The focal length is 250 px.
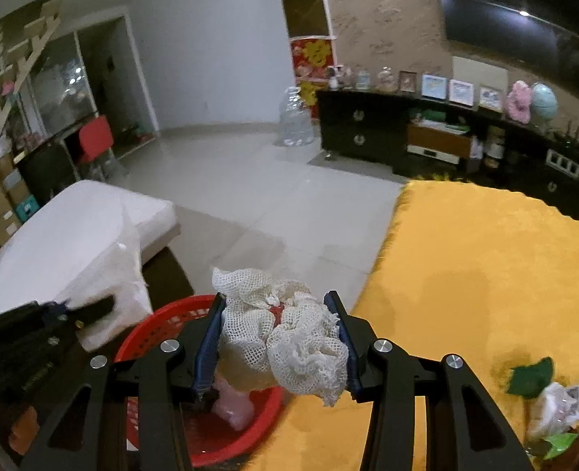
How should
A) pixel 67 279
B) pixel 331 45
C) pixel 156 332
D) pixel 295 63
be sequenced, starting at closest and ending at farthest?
pixel 156 332, pixel 67 279, pixel 331 45, pixel 295 63

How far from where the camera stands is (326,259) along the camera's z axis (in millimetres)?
868

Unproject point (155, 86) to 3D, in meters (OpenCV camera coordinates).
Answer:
(-1.744, -1.983, 2.536)

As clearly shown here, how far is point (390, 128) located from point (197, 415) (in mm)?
1347

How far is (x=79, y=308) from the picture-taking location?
120 millimetres

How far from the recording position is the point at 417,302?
257 millimetres

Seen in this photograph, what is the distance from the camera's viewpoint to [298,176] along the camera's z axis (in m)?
1.365

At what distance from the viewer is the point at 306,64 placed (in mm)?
1501

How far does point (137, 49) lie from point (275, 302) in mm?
3909

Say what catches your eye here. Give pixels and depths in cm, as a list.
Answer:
- dark low cabinet (401, 130): 111.8 cm
- yellow cloth (482, 264): 27.6 cm
- red basket (166, 324): 28.6 cm

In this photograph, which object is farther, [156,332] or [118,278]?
[156,332]

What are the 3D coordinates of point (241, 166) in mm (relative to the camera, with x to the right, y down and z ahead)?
(-317, -462, 1608)

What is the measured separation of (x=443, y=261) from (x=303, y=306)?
283 millimetres

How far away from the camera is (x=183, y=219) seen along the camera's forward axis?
1223 mm

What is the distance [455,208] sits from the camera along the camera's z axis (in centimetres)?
37.1

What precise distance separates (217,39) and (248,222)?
74.70 inches

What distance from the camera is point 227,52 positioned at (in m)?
1.766

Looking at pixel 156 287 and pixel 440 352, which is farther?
pixel 156 287
